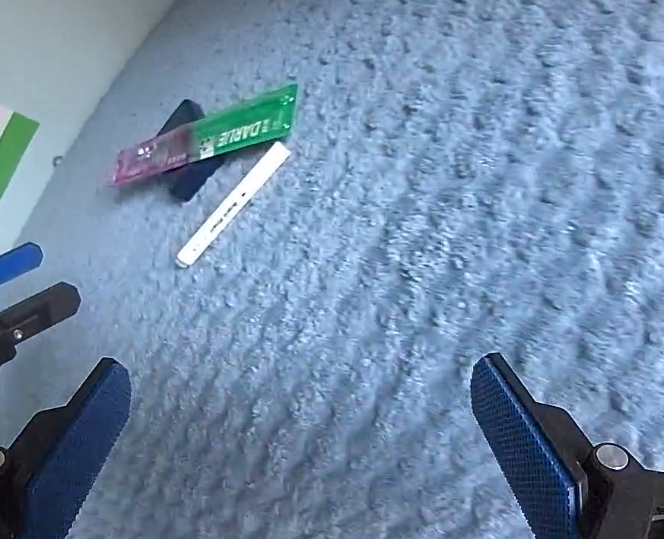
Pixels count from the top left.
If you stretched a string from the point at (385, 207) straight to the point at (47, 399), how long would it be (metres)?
0.452

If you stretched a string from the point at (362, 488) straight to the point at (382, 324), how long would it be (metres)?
0.076

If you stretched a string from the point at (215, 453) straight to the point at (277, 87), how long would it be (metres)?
0.241

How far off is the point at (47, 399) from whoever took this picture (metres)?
0.447

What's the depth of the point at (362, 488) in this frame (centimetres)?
19.4

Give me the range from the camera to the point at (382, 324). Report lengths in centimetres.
21.0

